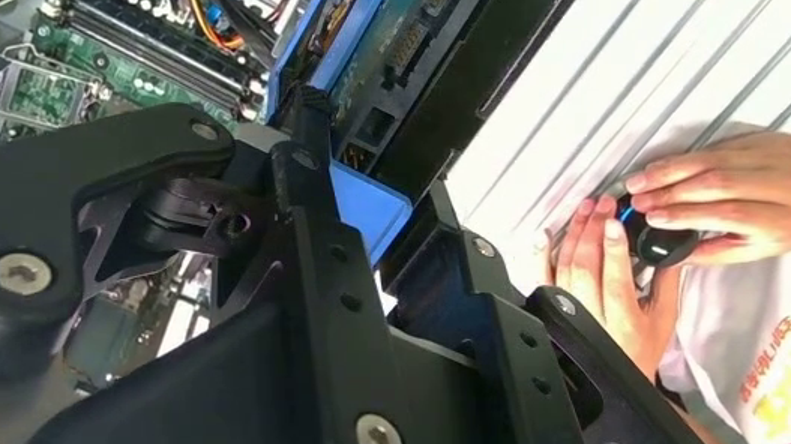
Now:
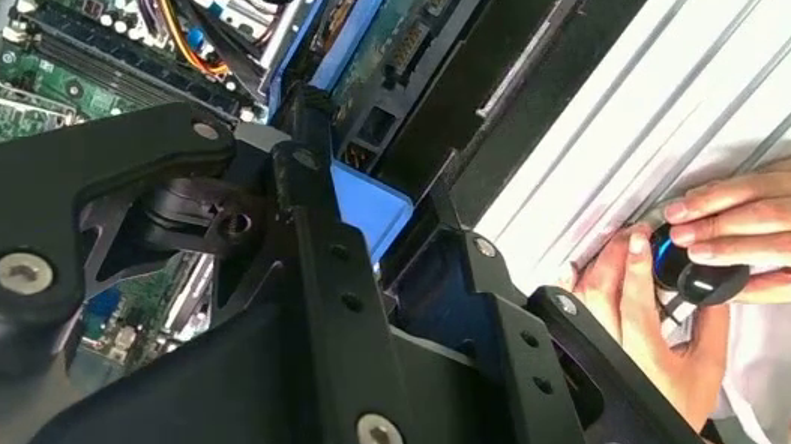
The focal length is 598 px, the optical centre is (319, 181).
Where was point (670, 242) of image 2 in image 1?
[631, 209]
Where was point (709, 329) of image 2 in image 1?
[665, 286]
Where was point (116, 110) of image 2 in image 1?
[138, 81]
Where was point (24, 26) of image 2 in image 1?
[59, 2]
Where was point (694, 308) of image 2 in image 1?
[653, 270]
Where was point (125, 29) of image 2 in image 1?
[149, 7]
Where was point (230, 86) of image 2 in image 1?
[241, 60]
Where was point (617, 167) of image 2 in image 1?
[585, 142]
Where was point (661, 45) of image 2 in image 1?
[623, 33]
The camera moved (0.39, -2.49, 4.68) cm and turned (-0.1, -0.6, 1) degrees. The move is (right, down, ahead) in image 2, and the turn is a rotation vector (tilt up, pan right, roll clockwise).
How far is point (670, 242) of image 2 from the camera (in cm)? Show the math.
In image 1: (631, 209)
Lens distortion: small
Corrected for the turn = (631, 209) rotated by (0.1, 0.6, -1) degrees = (639, 203)
Disparity in y = 203 - 242 = -39 px
Pixels from centre = 203 - 181 = 22 px
Depth = (focal length * move down - pixels from centre * move ahead) / disparity = (598 * (-2.49) - 22 * 4.68) / (-39) = (-1489.02 - 102.96) / (-39) = -1591.98 / (-39) = 40.8 cm
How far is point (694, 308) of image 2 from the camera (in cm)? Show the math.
In image 1: (653, 270)
Lens distortion: small
Corrected for the turn = (653, 270) rotated by (0.1, 0.6, -1) degrees = (663, 264)
Disparity in y = 264 - 308 = -44 px
Pixels from centre = 264 - 181 = 83 px
Depth = (focal length * move down - pixels from centre * move ahead) / disparity = (598 * (-2.49) - 83 * 4.68) / (-44) = (-1489.02 - 388.44) / (-44) = -1877.46 / (-44) = 42.7 cm
